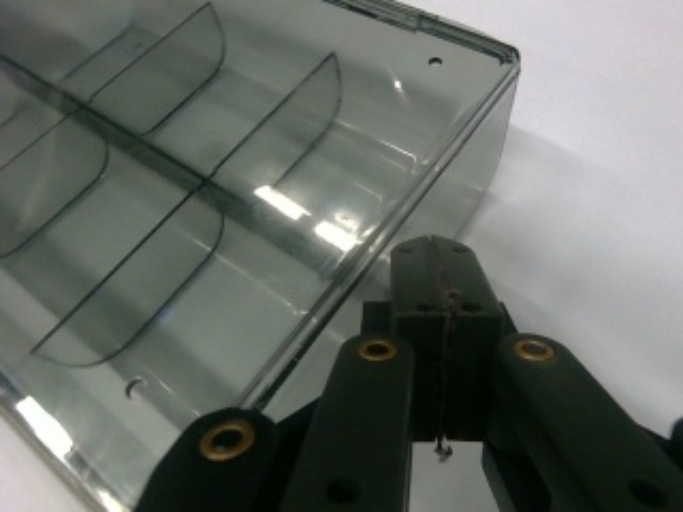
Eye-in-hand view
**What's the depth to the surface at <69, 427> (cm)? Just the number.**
11.3

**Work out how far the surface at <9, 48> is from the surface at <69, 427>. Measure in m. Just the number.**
0.206

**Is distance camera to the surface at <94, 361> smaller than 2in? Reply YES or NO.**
NO

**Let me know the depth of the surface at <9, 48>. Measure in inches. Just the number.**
9.2

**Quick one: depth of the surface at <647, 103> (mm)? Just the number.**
155

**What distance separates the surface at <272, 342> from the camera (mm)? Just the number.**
122

